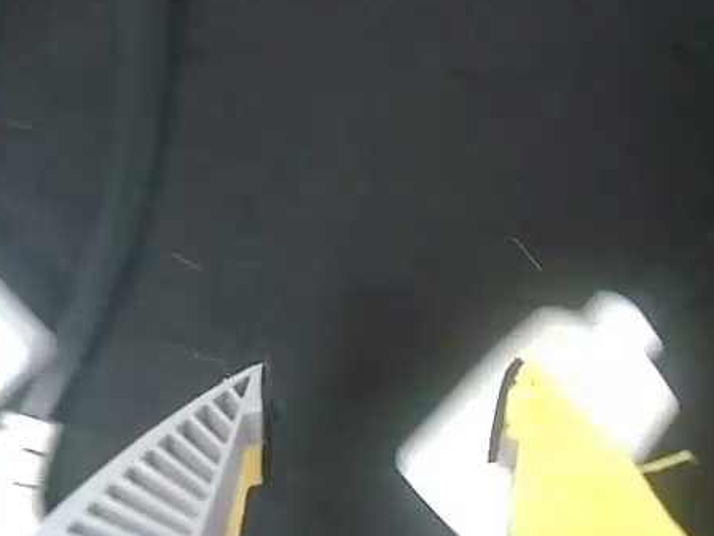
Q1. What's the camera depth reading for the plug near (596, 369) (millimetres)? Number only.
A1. 160

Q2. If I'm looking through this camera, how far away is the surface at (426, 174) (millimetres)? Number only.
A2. 158

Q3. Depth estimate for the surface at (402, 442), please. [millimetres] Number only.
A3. 159

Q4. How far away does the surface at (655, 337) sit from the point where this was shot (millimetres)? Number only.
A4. 161

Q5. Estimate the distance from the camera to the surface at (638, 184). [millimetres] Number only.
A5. 161

